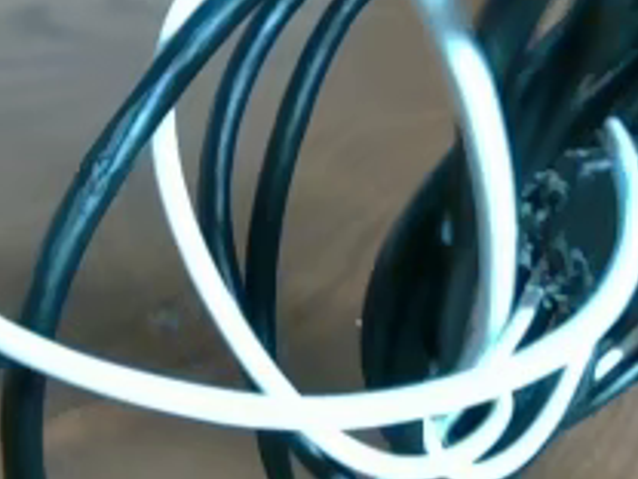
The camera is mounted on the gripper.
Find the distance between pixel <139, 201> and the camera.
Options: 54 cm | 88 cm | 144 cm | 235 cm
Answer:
54 cm
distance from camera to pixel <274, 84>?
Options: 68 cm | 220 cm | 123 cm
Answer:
68 cm
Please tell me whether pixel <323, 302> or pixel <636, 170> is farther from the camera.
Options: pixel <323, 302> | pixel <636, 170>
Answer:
pixel <323, 302>
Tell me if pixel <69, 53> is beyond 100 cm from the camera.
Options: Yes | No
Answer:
No
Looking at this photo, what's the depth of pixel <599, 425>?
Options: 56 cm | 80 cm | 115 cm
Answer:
56 cm
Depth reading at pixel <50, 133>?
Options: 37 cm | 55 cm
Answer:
55 cm
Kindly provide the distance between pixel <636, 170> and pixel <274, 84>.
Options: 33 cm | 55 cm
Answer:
55 cm
